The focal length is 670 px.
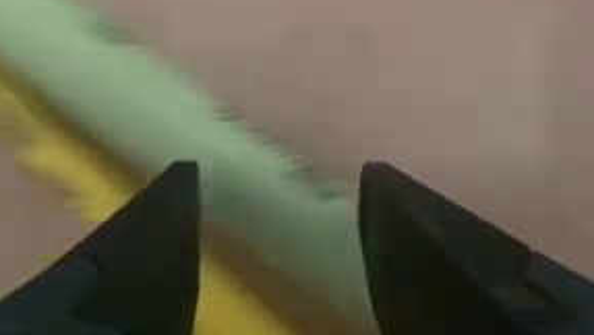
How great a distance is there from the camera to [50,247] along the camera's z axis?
0.121m

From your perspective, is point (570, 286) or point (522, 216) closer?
point (570, 286)

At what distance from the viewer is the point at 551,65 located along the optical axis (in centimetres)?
12.8

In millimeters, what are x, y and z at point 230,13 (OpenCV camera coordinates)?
(-13, -29, 124)

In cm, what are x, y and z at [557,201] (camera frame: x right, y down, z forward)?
(4.6, 0.6, 12.7)

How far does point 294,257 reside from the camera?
4.66 inches

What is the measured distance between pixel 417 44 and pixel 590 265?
0.049m

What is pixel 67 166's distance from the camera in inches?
4.72

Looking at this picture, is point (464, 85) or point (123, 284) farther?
point (464, 85)

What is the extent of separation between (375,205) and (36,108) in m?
0.065

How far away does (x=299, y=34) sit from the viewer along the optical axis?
12.5cm

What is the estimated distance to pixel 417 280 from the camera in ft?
0.288

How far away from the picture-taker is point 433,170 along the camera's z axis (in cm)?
12.6

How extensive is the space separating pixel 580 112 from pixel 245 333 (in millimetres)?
72

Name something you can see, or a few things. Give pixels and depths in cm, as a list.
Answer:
- green marker [152,129]: 11.6 cm

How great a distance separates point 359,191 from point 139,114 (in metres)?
0.041

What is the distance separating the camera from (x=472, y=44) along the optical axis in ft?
0.418
